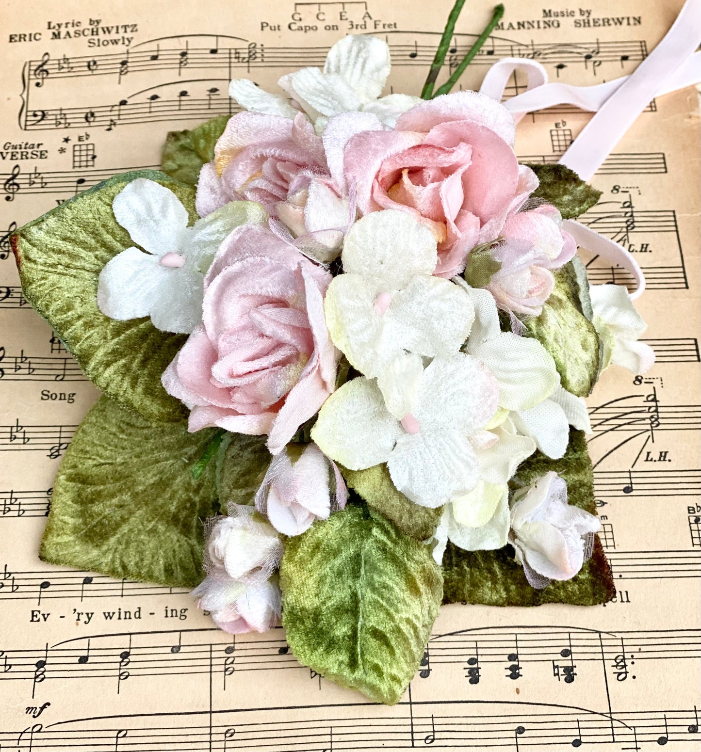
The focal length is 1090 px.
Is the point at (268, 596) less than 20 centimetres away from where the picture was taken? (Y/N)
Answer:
N.
